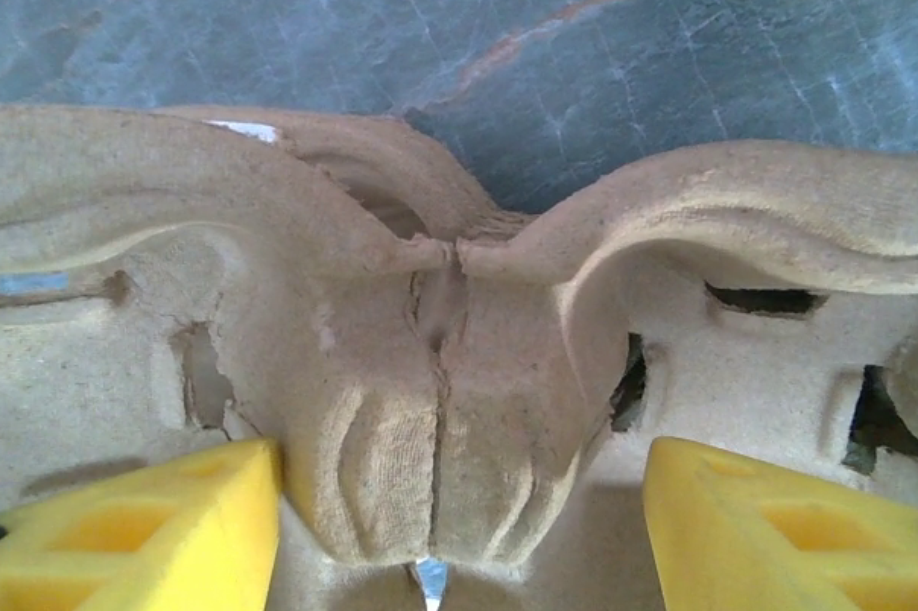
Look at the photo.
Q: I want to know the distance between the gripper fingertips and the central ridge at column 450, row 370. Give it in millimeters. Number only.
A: 25
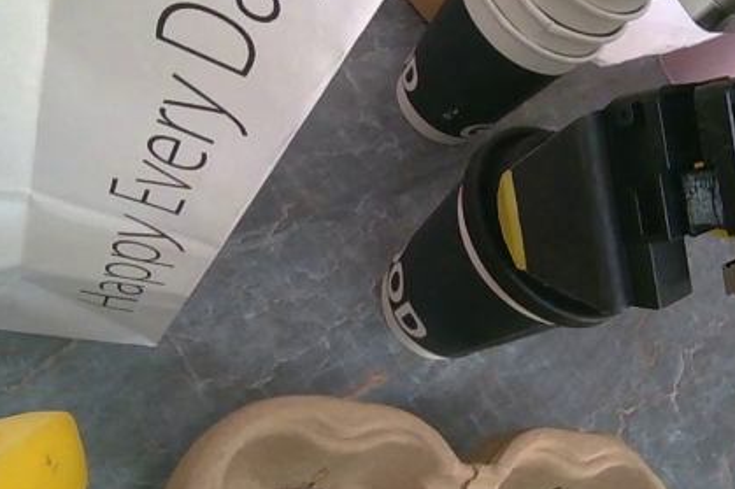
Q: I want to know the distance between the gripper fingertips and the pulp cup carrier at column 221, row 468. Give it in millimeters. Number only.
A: 154
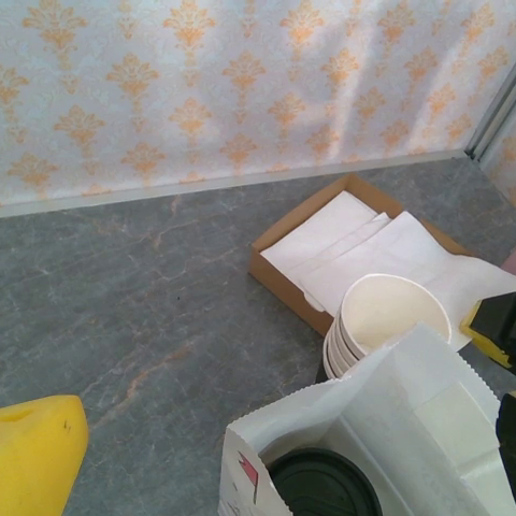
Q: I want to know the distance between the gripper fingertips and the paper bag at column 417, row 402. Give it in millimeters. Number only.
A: 172
